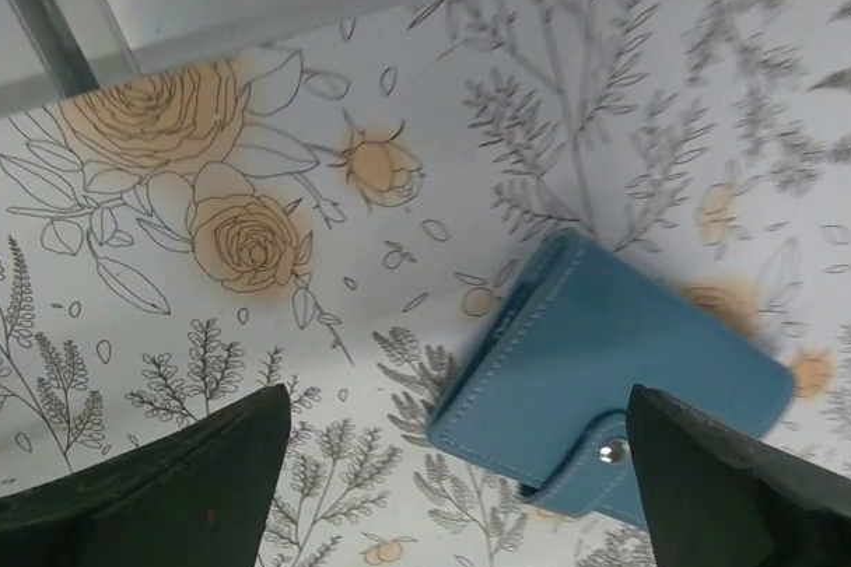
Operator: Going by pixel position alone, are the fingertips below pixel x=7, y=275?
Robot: yes
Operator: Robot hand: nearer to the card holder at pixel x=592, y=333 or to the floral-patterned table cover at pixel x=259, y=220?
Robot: the card holder
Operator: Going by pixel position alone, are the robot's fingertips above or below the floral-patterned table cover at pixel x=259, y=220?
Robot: below
